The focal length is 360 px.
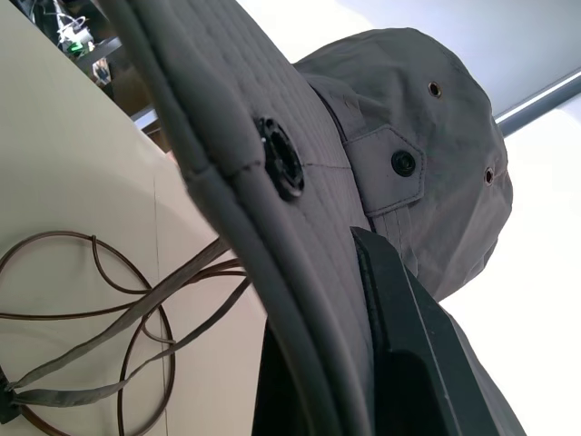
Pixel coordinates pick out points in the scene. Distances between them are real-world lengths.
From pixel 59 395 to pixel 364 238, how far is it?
0.226 meters

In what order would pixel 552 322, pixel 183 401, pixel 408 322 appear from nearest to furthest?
pixel 408 322 < pixel 183 401 < pixel 552 322

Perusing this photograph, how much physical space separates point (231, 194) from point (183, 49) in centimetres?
2.2

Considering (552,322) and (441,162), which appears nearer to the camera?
(441,162)

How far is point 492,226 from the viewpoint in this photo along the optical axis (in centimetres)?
14.8

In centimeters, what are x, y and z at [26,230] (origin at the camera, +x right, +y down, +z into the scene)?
(-19.8, 1.0, 27.0)

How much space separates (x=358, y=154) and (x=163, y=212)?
1.402 ft

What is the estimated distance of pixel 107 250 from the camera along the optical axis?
0.341 meters

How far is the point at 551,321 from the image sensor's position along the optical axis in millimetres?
713

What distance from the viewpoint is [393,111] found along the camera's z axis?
127 mm

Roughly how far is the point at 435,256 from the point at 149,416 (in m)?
0.251

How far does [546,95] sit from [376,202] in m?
1.190

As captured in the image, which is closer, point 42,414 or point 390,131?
point 390,131

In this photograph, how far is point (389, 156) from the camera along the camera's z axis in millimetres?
122

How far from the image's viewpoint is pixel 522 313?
740 millimetres

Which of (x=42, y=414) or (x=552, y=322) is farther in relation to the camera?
(x=552, y=322)

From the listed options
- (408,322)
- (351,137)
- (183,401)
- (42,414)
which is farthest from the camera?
(183,401)

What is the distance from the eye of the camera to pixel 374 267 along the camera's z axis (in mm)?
70

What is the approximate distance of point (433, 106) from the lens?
0.429ft

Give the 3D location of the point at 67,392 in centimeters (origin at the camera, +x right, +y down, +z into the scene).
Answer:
(-13.3, 10.7, 21.6)

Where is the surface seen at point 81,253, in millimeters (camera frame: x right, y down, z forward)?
(-176, 31, 306)

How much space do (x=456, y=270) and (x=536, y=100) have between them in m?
1.144

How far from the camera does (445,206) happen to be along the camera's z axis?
0.127m
